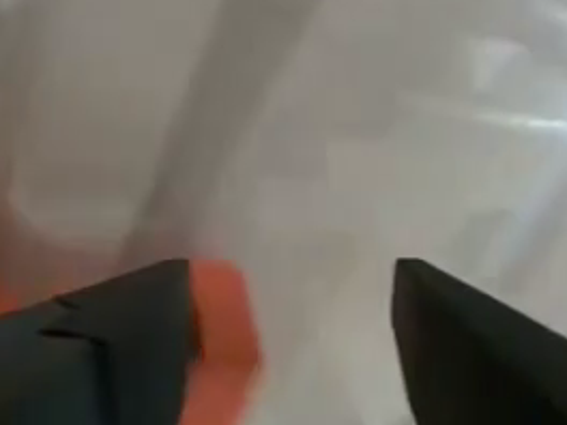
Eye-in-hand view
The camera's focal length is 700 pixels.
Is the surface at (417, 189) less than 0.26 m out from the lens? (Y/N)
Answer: Y.
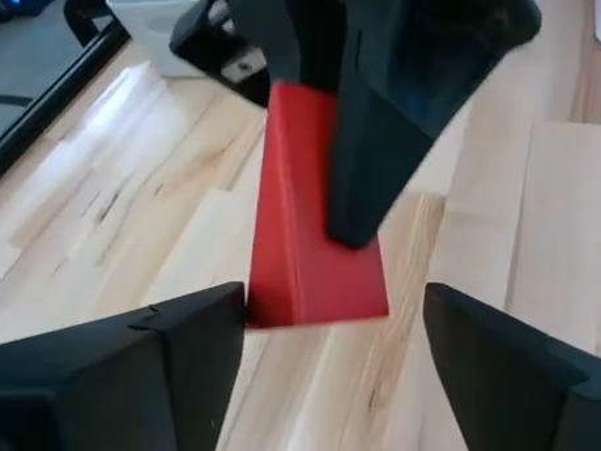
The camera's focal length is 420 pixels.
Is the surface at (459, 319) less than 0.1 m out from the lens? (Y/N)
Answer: Y.
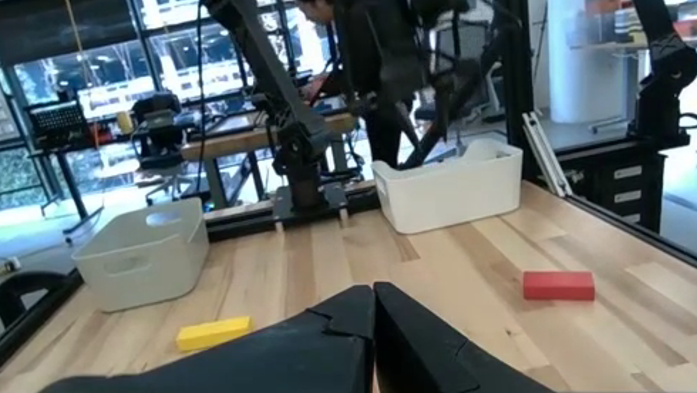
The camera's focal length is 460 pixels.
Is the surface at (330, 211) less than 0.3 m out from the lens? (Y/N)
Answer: N.
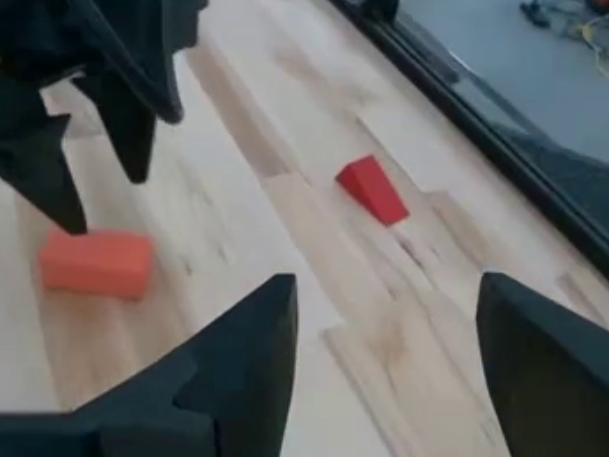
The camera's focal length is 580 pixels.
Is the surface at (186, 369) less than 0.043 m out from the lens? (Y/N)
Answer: N.
